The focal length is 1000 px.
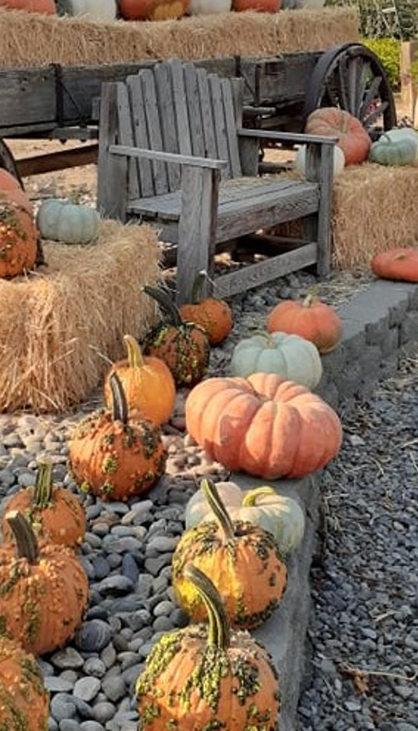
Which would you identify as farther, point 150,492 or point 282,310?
point 282,310

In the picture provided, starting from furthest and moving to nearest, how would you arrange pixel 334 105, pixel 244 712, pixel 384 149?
pixel 334 105 → pixel 384 149 → pixel 244 712

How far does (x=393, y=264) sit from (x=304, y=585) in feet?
10.2

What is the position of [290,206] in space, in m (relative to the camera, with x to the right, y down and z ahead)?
(0.43, -0.85, 5.36)

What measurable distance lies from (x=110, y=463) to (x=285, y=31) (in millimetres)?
5791

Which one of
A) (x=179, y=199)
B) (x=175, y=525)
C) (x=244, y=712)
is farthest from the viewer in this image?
(x=179, y=199)

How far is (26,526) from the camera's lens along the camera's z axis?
6.72 feet

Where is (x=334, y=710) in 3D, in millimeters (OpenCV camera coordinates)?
(336, 923, 2651)

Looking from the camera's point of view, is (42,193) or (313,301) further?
(42,193)

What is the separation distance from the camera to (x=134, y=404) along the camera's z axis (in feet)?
10.7

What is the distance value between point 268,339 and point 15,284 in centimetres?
96

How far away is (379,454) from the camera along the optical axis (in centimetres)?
426

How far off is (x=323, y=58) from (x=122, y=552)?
19.4 ft

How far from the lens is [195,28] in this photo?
675 centimetres

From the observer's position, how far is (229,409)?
3.02 m

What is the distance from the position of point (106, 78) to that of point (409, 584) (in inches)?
139

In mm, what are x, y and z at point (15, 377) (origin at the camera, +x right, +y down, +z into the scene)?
(-684, 44, 3504)

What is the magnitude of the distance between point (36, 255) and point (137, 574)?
1589mm

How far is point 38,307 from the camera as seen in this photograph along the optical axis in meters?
3.50

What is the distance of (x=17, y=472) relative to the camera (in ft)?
10.0

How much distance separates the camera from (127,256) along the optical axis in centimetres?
401

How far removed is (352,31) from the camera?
895 centimetres

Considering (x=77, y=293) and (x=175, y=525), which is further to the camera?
(x=77, y=293)
